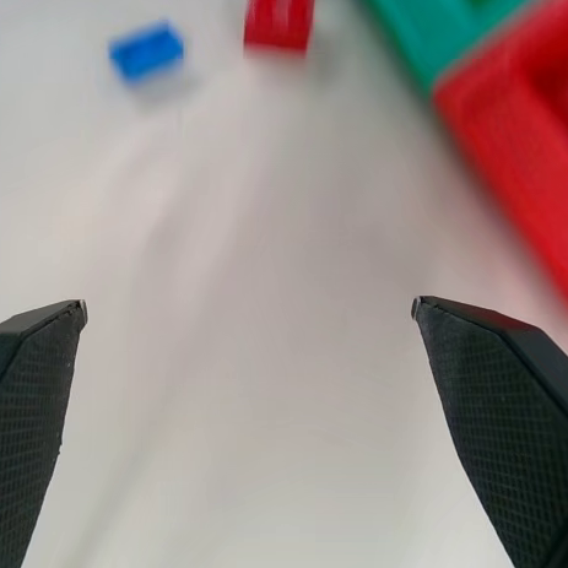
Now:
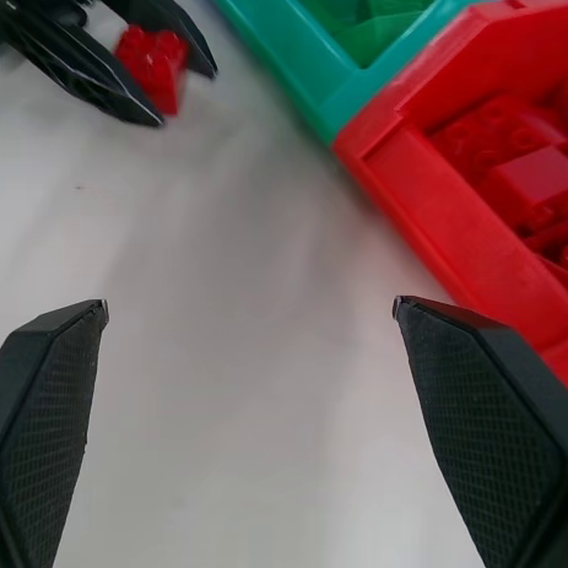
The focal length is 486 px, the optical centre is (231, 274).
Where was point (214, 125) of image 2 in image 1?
[317, 74]
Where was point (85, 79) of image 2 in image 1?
moved
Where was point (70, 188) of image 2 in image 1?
[177, 131]
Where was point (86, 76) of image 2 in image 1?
moved
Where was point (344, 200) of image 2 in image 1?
[442, 157]
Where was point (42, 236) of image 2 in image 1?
[151, 175]
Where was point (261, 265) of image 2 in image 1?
[352, 217]
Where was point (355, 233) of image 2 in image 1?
[450, 192]
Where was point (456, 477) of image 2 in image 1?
on the gripper
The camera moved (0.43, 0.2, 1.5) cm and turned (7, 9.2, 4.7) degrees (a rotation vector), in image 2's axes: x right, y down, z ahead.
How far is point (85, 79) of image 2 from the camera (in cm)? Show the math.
Match in image 1: it moved, so can't triangulate
Depth by eye ≈ 20.7 cm
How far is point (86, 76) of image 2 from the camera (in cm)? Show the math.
Match in image 1: it moved, so can't triangulate
Depth by eye ≈ 20.5 cm
